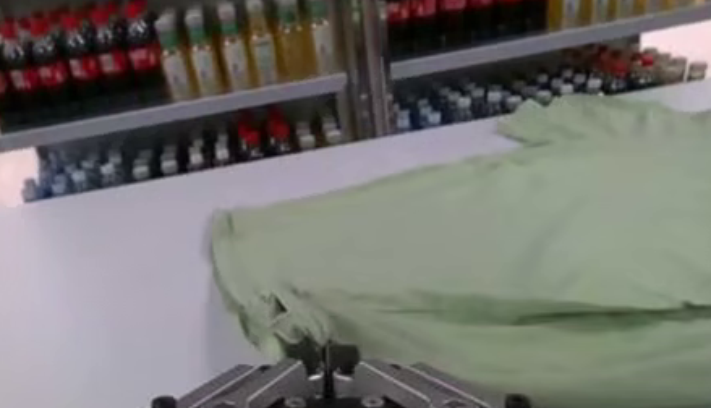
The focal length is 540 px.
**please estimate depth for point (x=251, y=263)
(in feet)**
1.3 ft

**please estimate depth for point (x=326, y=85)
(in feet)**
4.2 ft

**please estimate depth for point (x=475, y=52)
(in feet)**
4.4 ft

